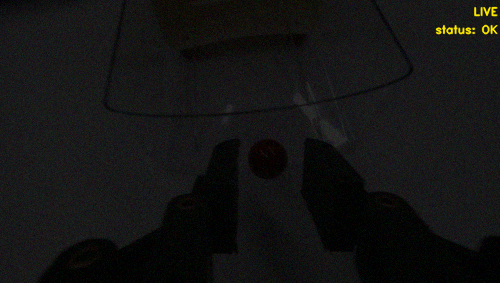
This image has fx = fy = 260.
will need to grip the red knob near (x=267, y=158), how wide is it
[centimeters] 1.4 centimeters
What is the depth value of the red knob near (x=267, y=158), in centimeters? 8.8 centimeters
